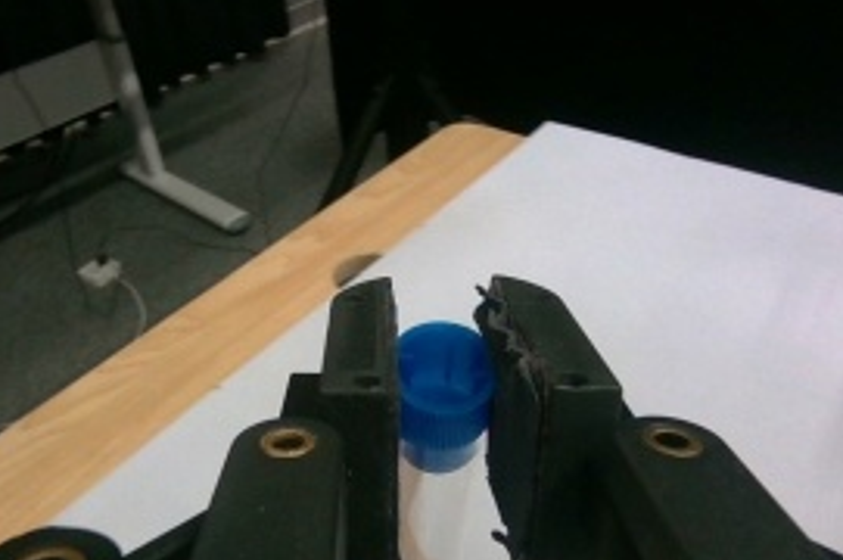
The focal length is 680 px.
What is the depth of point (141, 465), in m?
0.35
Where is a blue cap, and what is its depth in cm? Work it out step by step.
Location: (446, 381)
Edge pixels: (446, 322), (446, 471)
Size in the image = 471 − 322 = 149 px
Actual size ≈ 2.1 cm
Distance = focal length × actual size ÷ size in the image = 680 × 2.1 ÷ 149 = 9.6 cm
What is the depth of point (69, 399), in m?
0.42
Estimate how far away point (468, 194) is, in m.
0.53
